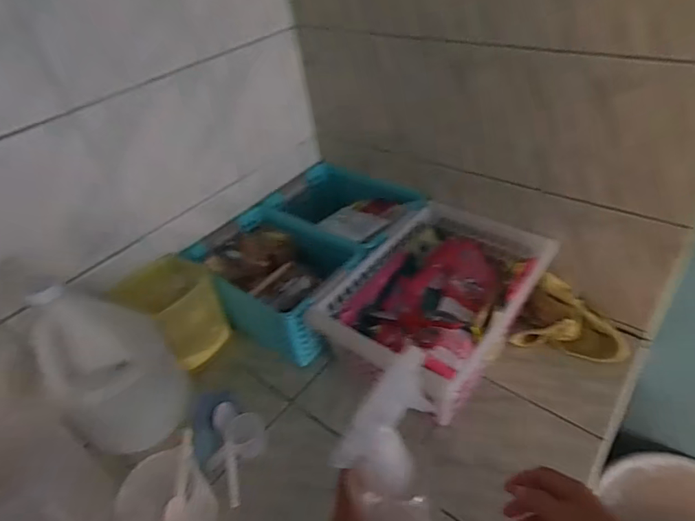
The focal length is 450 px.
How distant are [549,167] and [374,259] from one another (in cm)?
30.1

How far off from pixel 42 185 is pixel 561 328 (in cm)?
73.0

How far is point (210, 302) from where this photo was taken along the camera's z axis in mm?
723

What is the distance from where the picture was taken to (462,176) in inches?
29.30

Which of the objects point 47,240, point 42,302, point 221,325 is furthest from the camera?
point 221,325

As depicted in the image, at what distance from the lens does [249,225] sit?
0.869 meters

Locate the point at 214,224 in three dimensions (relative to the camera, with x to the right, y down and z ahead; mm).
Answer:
(-231, -63, 810)

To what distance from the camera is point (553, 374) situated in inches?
26.36

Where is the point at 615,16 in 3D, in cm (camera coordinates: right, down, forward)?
(29.9, -27.2, 47.8)

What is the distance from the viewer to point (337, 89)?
82.8cm

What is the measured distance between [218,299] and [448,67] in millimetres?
508

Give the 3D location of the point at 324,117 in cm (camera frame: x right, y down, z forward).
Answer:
(-4.4, -28.1, 89.0)

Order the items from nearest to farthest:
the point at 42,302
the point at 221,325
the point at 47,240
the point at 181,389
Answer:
the point at 42,302 → the point at 47,240 → the point at 181,389 → the point at 221,325

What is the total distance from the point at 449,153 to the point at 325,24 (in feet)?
0.969

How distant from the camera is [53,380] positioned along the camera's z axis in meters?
0.543

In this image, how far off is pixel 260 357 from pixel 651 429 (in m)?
1.459

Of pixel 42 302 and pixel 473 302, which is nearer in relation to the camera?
pixel 42 302

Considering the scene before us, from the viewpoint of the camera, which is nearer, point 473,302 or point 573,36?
point 573,36

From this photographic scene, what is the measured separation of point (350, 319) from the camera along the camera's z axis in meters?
0.696

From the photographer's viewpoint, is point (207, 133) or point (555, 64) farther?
point (207, 133)

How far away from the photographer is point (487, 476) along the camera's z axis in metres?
0.562

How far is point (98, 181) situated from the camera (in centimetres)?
63.8

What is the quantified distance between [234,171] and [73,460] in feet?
1.608
